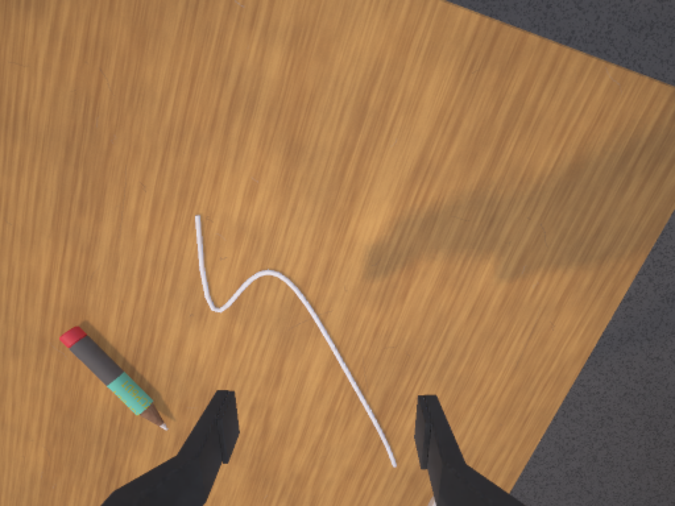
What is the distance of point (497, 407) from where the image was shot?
25.1cm

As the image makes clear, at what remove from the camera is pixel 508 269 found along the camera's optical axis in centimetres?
22.7

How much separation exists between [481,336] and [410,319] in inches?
2.04

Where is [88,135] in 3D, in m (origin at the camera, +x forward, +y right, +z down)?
(0.217, -0.159, -0.076)

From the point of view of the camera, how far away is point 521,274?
22.7cm

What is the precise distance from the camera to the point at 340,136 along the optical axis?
0.693 feet

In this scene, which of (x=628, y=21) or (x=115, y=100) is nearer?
(x=115, y=100)

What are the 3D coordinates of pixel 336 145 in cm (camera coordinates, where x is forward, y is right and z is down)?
(21.3, 0.0, -6.8)

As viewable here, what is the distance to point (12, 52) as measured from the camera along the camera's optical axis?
208 mm

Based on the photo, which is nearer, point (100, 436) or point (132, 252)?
point (132, 252)

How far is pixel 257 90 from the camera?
20.7cm

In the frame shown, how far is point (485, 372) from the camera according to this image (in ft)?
0.803

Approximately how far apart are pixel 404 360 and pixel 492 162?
0.481 ft

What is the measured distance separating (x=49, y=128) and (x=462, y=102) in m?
0.260

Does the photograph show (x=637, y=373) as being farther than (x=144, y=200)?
Yes

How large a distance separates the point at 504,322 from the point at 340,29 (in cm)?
21.5

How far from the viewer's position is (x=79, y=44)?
205mm

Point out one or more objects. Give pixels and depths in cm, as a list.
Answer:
- marker (111, 374): 24.4 cm
